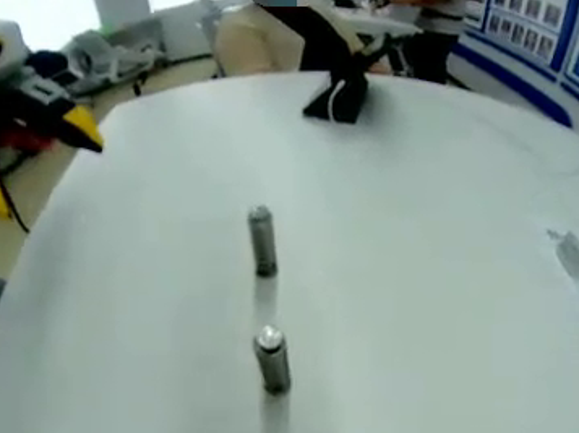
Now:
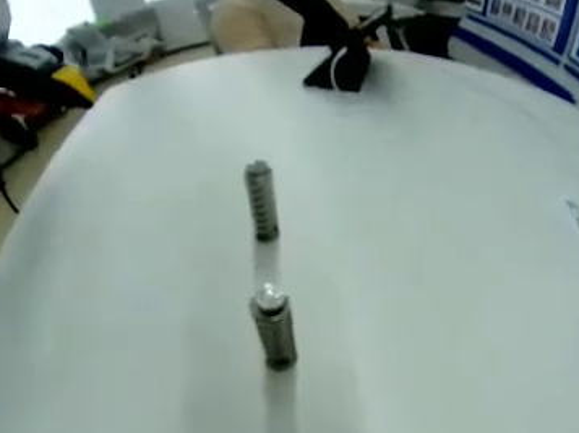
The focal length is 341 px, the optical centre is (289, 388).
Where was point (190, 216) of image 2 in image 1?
[194, 247]
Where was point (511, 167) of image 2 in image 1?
[500, 194]
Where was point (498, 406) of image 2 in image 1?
[476, 426]
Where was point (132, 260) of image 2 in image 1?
[140, 288]
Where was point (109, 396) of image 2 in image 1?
[120, 414]
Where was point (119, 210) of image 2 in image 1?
[127, 237]
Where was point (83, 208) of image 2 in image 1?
[93, 233]
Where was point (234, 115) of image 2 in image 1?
[236, 145]
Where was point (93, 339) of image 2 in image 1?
[104, 361]
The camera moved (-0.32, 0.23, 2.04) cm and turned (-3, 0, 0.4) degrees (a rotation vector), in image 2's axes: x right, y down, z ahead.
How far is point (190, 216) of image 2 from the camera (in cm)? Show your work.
Same point in image 1: (194, 247)
Lens distortion: too large to triangulate
Depth ≈ 22.1 cm
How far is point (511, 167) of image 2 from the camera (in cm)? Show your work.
Same point in image 1: (500, 194)
Lens distortion: too large to triangulate
Depth ≈ 23.7 cm
